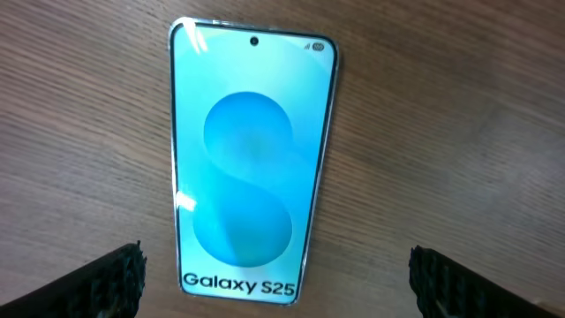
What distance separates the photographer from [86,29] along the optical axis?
4.83 inches

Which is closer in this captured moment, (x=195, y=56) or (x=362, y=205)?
(x=195, y=56)

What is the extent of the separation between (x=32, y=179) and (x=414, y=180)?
0.199 m

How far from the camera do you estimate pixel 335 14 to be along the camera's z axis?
0.396ft

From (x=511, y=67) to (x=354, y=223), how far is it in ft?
0.342

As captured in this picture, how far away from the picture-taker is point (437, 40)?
0.407ft

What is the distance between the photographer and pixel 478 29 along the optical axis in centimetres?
12.2

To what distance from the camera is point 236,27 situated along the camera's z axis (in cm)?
11.6

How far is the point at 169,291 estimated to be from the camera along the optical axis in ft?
0.576

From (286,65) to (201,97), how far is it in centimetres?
3.9

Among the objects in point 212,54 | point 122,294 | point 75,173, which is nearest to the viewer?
point 122,294

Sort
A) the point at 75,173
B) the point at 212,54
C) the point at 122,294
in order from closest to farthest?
the point at 122,294 < the point at 212,54 < the point at 75,173

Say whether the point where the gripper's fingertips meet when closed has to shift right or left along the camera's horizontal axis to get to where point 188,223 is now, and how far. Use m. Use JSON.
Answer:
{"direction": "left", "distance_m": 0.048}

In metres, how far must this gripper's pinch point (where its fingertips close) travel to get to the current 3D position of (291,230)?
0.055

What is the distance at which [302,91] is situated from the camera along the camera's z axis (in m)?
0.124

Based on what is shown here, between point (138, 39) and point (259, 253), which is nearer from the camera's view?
point (138, 39)

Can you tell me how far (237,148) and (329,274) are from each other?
0.095m

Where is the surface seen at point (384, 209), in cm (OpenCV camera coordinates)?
(5.5, 2.7, 15.4)

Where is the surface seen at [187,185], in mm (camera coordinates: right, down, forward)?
(-47, 12, 141)

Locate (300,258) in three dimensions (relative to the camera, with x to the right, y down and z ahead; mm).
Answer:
(10, 54, 156)

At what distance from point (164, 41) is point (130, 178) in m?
0.071

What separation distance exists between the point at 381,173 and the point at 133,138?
125mm

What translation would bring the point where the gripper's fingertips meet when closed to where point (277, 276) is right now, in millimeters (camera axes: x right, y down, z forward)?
(-2, 32, 65)

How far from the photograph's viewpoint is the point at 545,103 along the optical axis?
13.4 centimetres

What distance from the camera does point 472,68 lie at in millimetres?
128

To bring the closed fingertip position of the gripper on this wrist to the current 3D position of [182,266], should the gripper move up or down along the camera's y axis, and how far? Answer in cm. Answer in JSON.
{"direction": "down", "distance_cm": 2.6}

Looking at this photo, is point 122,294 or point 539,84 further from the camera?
point 539,84
